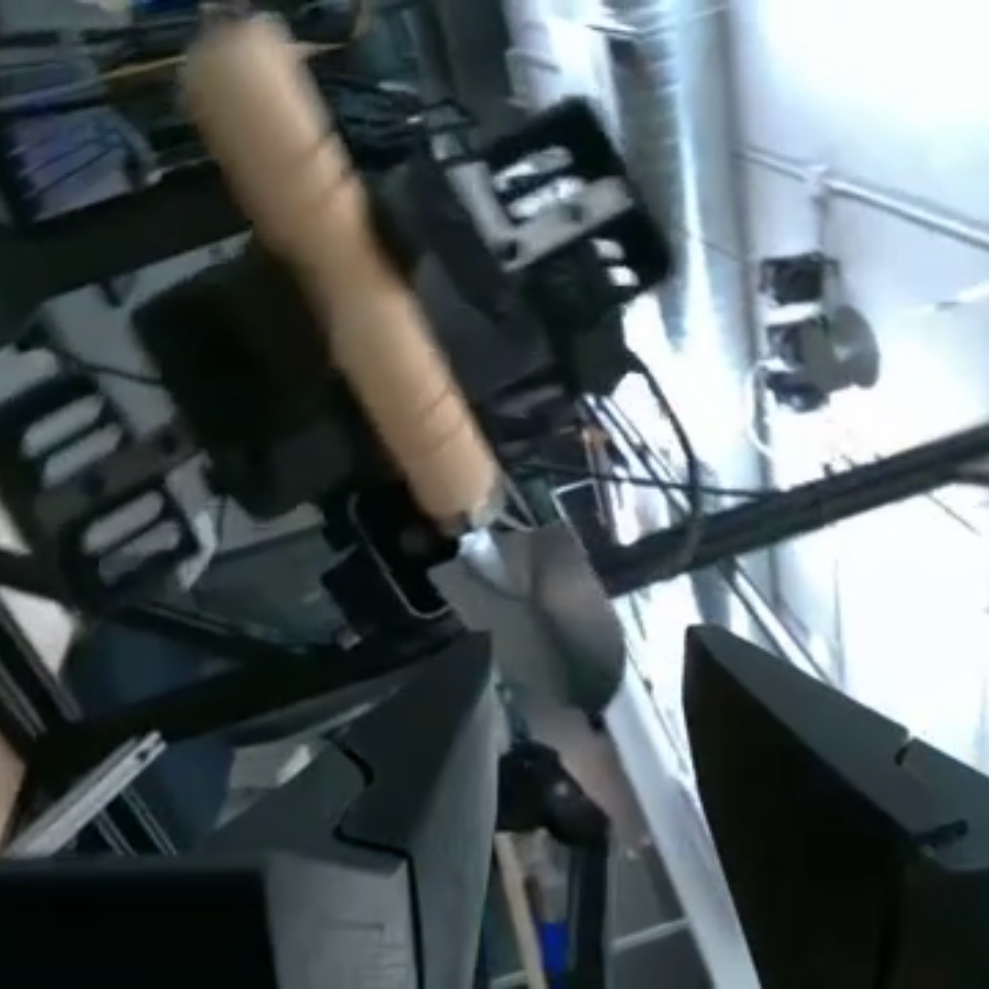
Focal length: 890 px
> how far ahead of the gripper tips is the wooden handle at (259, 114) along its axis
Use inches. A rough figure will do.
3 in.
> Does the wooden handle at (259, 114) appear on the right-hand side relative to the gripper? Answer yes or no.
No.
